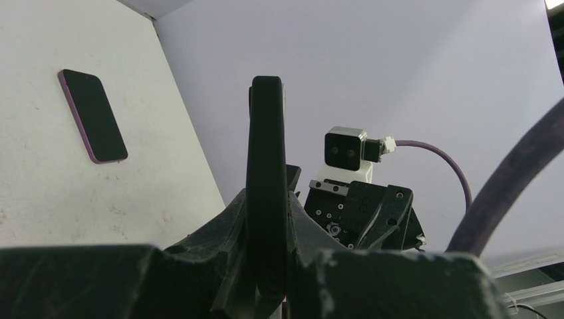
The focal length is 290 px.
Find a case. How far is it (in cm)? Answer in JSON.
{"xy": [266, 153], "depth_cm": 9.1}
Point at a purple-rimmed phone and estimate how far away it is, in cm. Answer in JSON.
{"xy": [92, 117], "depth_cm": 43.5}
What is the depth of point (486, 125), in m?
0.735
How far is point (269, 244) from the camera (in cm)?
8.2
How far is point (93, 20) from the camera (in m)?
0.529
